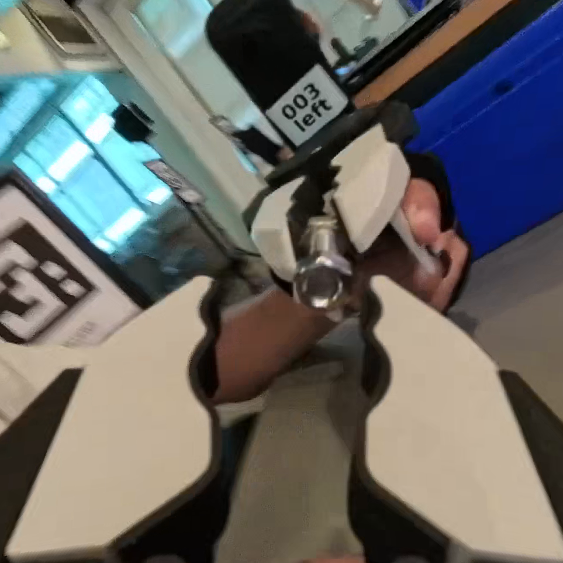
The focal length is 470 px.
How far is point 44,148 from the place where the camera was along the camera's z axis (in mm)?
4965

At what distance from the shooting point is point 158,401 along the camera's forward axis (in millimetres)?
83

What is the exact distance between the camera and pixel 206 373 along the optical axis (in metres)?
0.100

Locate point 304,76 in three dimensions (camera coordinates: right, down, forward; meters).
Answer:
(0.012, -0.108, 0.264)

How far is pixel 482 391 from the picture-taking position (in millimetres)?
85

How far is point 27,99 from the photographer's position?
448.0 centimetres

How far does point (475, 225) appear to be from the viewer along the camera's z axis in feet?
1.220

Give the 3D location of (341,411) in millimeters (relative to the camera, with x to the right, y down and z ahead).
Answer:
(43, 97, 335)

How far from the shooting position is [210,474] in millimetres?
69

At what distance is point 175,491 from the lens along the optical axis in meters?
0.067

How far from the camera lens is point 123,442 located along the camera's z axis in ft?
0.247
